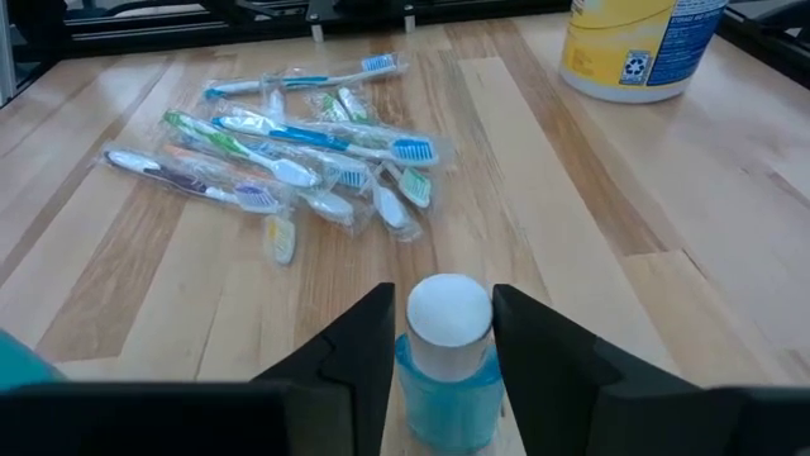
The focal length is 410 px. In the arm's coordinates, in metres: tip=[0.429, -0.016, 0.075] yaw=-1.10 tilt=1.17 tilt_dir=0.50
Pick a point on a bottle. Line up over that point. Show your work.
Bottle: pixel (447, 332)
Where the gripper would land: (444, 300)
Error right in the picture ≈ 0.000 m
Error up in the picture ≈ -0.009 m
Picture right, in the arm's axes = (cos(yaw), sin(yaw)) = (cos(-1.10), sin(-1.10)) = (0.454, -0.891)
Picture up, in the arm's axes = (-sin(yaw), cos(yaw)) = (0.891, 0.454)
Move = error right × picture right + error up × picture up = 0.000 × (0.454, -0.891) + (-0.009) × (0.891, 0.454) = (-0.008, -0.004) m
Goal = tip + move = (0.429, -0.016) + (-0.008, -0.004) = (0.421, -0.020) m
Distance to move = √((-0.008)² + (-0.004)²) = 0.009 m
Already lined up (within 0.02 m)? 0.009 < 0.02, so yes
